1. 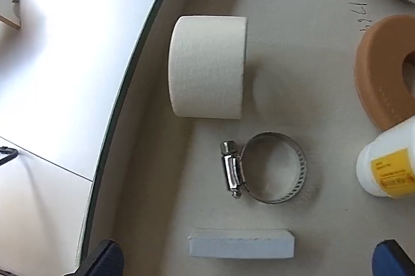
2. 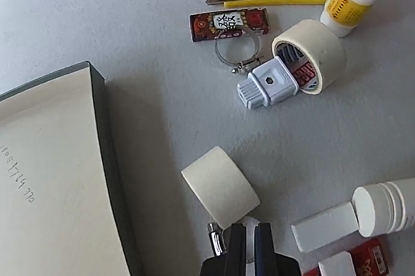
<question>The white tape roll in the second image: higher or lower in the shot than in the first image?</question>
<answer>Lower</answer>
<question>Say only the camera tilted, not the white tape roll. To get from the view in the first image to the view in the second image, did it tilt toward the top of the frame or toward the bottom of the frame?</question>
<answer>Toward the top of the frame</answer>
